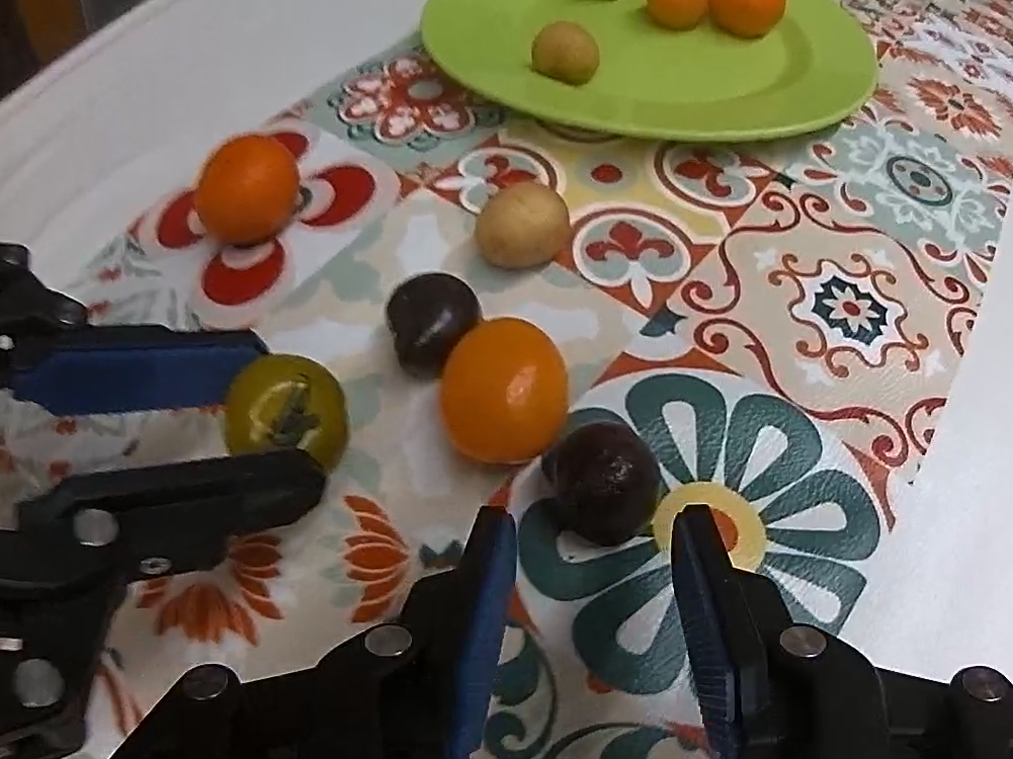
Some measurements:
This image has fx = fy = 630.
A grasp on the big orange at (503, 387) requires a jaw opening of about 3.1 cm.
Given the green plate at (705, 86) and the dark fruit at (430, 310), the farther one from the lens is the green plate.
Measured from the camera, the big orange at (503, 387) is 14.4 cm away.
